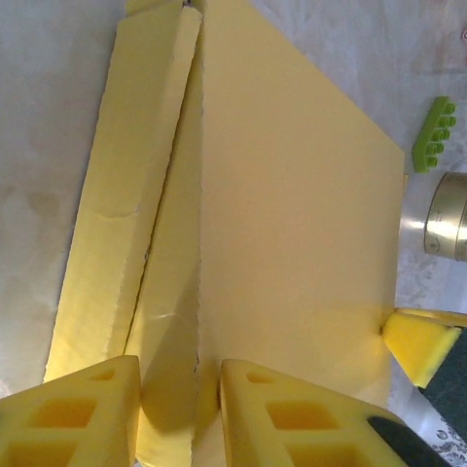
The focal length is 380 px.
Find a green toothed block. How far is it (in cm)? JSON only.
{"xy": [434, 132], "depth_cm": 33.0}
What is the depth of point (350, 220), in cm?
16.9
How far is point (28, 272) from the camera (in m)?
0.114
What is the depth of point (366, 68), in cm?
23.4
